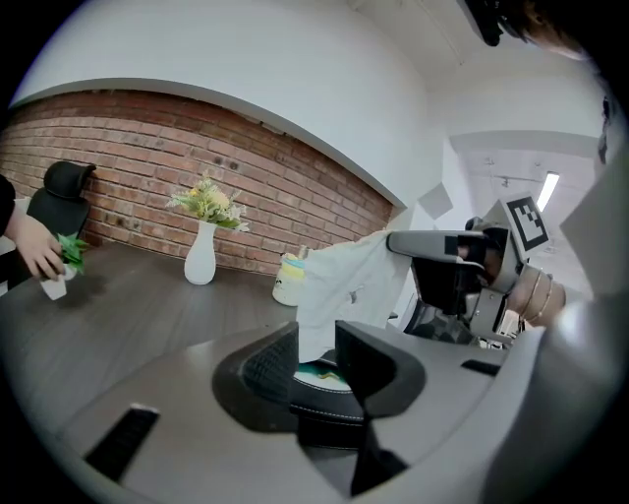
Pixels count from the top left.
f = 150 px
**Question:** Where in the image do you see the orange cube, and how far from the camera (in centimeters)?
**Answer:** No orange cube in view, so I can't say.

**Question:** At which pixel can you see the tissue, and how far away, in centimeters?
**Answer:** x=344, y=286, 15.6 centimetres

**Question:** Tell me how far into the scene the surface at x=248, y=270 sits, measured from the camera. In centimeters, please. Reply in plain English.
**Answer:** Estimated at 67.5 centimetres.

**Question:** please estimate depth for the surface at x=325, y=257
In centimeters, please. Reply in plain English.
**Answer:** About 15.4 centimetres.

